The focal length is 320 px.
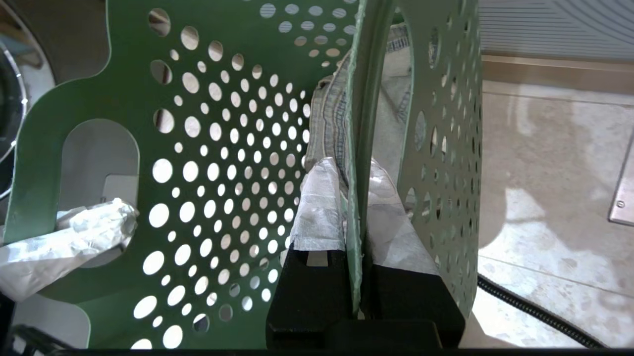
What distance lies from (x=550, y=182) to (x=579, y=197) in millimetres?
55

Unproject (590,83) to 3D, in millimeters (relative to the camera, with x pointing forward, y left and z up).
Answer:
(603, -525, 183)

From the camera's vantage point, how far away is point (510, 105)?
657mm

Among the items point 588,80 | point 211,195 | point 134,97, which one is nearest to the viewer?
point 134,97

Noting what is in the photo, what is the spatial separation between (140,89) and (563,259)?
0.761m

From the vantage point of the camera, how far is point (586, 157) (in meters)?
0.609

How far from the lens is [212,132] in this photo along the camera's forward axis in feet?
0.828

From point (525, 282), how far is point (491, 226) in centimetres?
13.0

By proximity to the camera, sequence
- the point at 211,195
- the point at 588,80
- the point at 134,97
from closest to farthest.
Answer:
the point at 134,97 < the point at 211,195 < the point at 588,80

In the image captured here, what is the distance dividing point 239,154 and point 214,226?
66 mm

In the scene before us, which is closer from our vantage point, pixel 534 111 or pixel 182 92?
pixel 182 92

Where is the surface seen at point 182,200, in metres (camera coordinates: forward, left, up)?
(0.234, 0.099, -0.016)

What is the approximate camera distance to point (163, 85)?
212 mm

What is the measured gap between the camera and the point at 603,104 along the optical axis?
1.977 ft

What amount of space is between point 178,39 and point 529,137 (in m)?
0.679

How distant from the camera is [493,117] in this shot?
668 mm

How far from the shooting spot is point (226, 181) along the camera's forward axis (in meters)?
0.267

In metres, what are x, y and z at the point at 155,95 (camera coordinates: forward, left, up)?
(0.208, 0.105, 0.054)

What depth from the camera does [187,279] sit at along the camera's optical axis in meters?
0.239

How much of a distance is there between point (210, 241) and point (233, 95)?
0.122 meters

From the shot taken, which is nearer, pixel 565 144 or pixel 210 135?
pixel 210 135

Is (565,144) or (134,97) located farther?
(565,144)

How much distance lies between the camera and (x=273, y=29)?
10.55 inches
